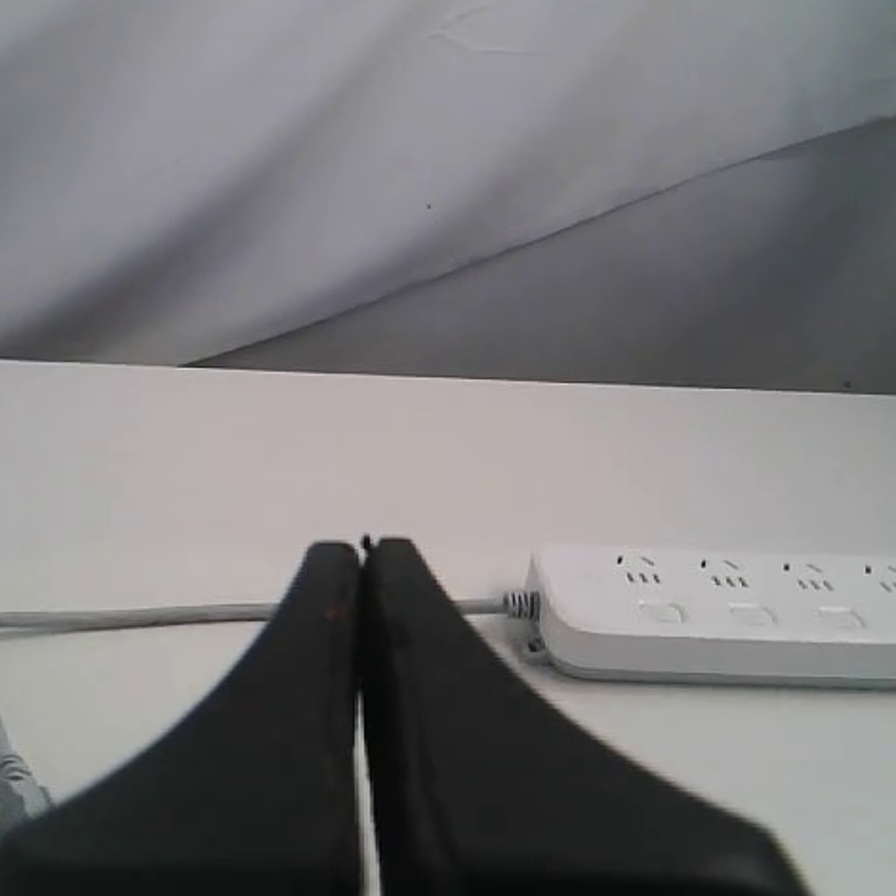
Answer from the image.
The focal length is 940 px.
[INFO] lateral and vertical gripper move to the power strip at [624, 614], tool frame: Right by 4.7 inches, down by 6.5 inches.
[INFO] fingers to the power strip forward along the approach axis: 10.0 inches.
